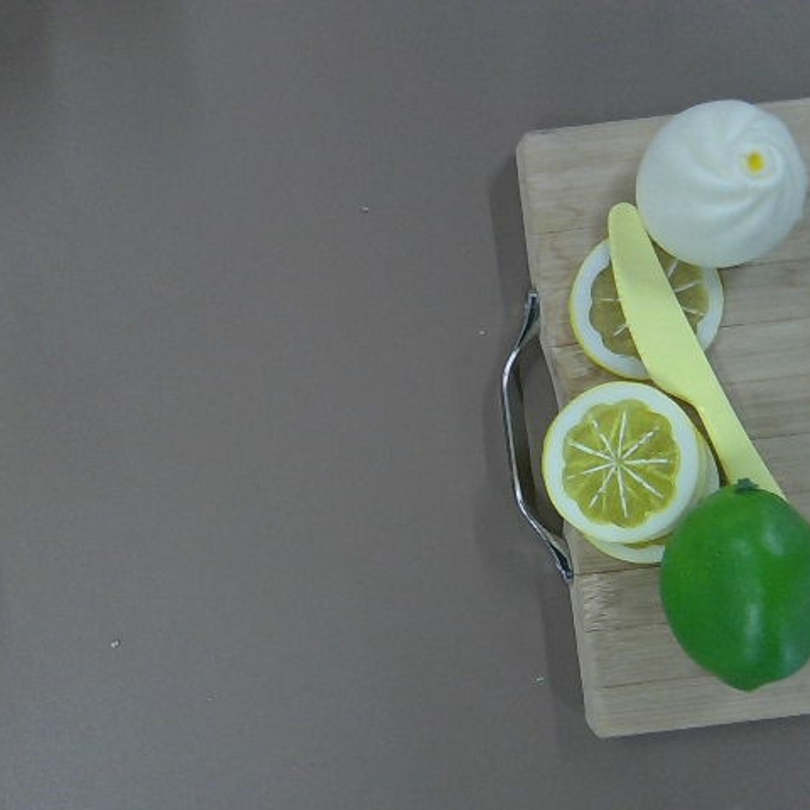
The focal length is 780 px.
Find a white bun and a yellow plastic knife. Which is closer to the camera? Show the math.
White bun: at (721, 179), depth ≈ 26.6 cm
Yellow plastic knife: at (680, 346), depth ≈ 29.3 cm
Compare the depths: 26.6 < 29.3
Answer: white bun
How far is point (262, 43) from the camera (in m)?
0.322
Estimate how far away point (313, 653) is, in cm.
31.6
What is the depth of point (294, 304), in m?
0.320
